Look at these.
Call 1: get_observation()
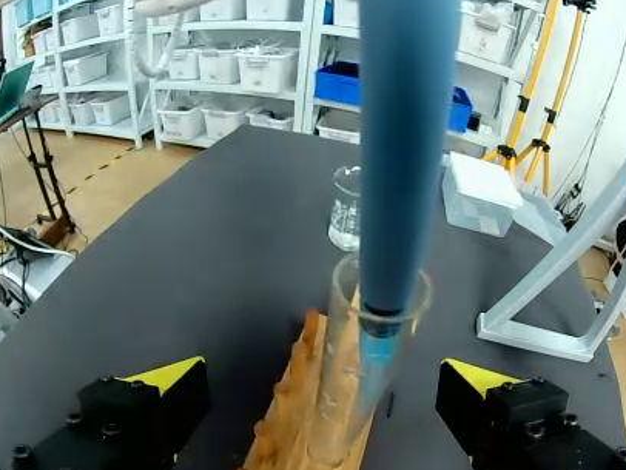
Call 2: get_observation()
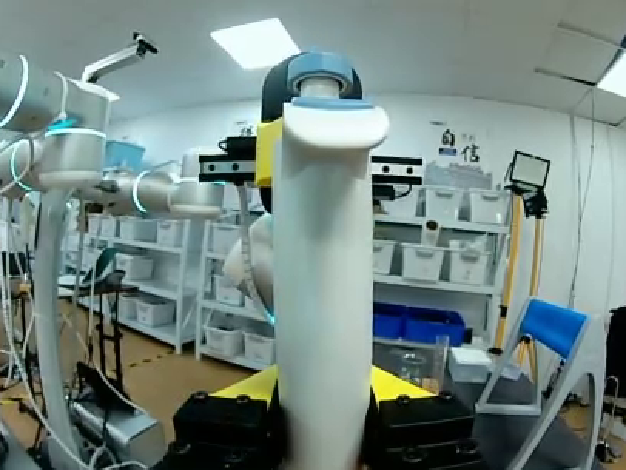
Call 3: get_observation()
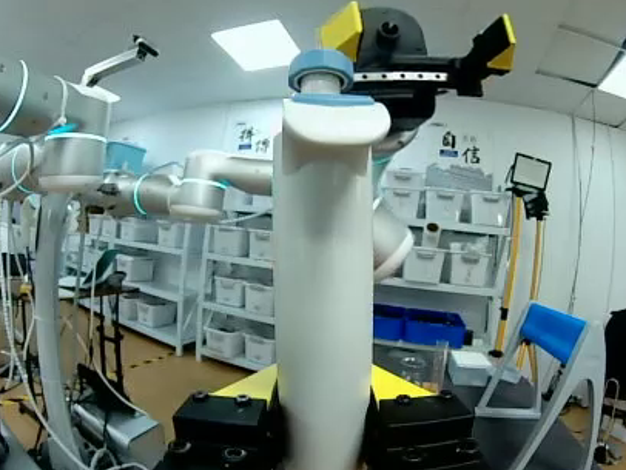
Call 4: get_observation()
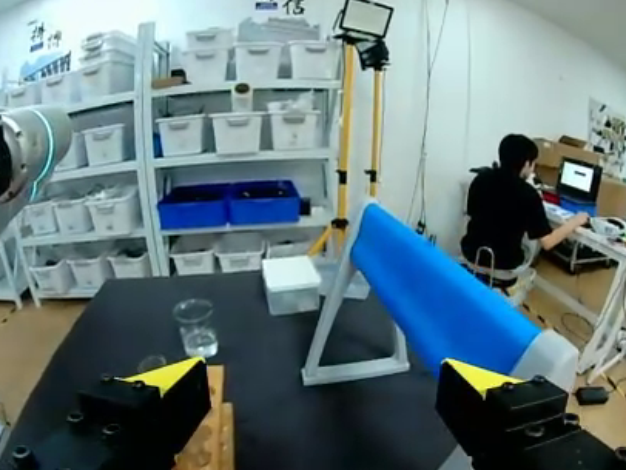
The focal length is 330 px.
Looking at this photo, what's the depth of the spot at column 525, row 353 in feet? Approximately 0.4 ft
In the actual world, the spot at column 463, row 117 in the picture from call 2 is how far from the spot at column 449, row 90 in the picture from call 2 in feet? Approximately 0.9 ft
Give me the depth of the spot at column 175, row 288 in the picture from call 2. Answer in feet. Approximately 10.2 ft
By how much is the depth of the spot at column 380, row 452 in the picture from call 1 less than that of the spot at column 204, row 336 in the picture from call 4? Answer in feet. 0.9 ft
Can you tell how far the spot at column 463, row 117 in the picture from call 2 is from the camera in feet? Approximately 8.5 ft
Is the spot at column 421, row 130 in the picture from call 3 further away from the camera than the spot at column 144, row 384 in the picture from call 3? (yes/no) Yes
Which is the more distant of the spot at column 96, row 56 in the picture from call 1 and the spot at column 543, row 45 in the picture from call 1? The spot at column 96, row 56 in the picture from call 1
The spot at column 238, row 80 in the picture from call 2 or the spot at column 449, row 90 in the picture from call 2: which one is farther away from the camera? The spot at column 238, row 80 in the picture from call 2
